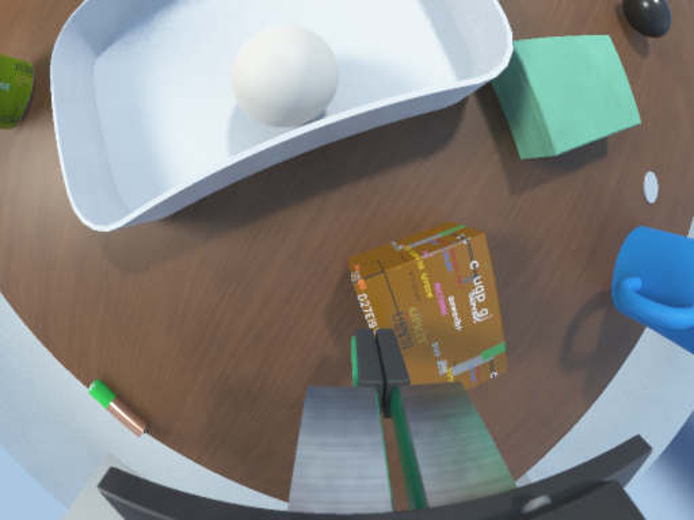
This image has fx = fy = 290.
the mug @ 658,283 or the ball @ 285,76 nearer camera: The ball.
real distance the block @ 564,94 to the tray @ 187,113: 6.6 inches.
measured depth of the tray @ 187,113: 4.4 inches.
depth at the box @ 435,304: 3.9 inches.
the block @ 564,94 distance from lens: 3.5 inches.
